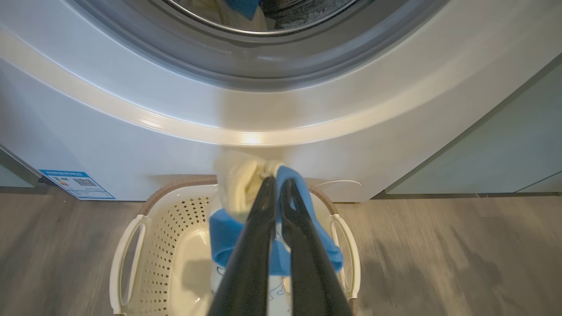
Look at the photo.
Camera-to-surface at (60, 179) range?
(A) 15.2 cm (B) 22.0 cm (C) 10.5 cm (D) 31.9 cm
D
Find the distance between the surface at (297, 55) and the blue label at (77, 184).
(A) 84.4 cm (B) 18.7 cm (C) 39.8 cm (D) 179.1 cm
C
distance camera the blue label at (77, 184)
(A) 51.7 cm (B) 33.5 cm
B
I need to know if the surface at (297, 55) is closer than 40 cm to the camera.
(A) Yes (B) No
A
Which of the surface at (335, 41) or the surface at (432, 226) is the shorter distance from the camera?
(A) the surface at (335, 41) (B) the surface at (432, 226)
A
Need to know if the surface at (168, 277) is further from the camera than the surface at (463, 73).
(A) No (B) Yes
B
